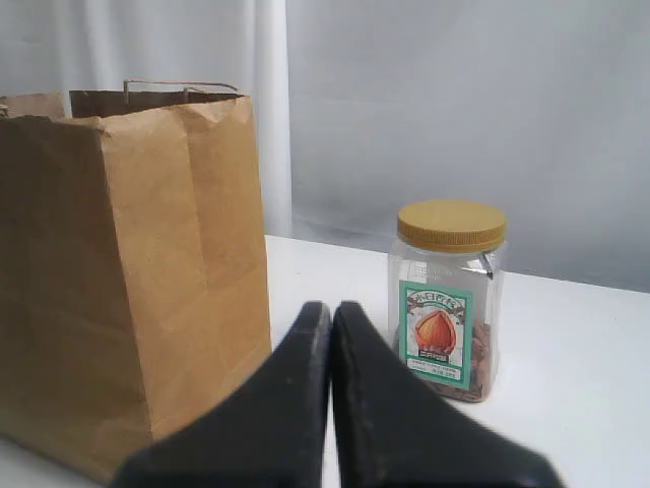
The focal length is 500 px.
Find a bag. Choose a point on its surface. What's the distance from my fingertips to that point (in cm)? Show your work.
Where the fingertips would meet: at (330, 365), depth ≈ 12.0 cm
Bag: at (123, 264), depth ≈ 29.2 cm
Ahead = object depth - fingertip depth = 29.2 - 12.0 = 17.2 cm
Right of the fingertips ≈ -11.8 cm
Down from the fingertips ≈ -1.0 cm
Straight-line distance = √(ahead² + right² + down²) = √(17.2² + (-11.8)² + (-1.0)²) = 20.9 cm
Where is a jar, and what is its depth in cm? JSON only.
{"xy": [447, 297], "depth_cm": 42.2}
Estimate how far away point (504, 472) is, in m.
0.051
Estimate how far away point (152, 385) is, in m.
0.323
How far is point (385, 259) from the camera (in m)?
0.757
